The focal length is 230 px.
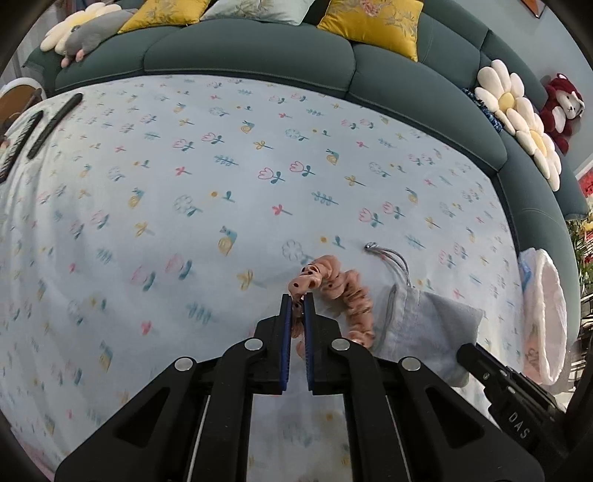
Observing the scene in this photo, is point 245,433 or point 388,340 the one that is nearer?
point 245,433

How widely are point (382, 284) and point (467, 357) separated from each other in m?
0.099

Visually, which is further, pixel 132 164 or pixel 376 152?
pixel 376 152

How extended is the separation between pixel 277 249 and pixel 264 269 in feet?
0.061

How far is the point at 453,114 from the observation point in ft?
1.765

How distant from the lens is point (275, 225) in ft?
0.584

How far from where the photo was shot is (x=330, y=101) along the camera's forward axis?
10.74 inches

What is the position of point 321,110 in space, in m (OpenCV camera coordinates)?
(0.031, -0.167, 0.258)

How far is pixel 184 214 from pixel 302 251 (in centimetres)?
9.9

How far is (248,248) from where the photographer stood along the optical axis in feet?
0.543

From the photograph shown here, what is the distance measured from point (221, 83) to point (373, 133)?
0.222m

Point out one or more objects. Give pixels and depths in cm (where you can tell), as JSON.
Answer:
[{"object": "white bag", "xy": [543, 315]}, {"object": "grey pouch", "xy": [426, 323], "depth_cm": 15.0}, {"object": "pink scrunchie", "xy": [343, 289], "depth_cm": 14.7}, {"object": "flowered cloth", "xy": [208, 208], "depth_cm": 17.2}]

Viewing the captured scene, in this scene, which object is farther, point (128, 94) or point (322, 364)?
point (128, 94)

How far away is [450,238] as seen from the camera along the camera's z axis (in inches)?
8.37

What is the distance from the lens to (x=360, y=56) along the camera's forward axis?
557mm

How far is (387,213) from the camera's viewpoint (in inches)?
8.10

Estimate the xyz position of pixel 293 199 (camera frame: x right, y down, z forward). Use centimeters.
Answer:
(-0.3, -3.5, 19.2)

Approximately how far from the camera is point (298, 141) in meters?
0.223
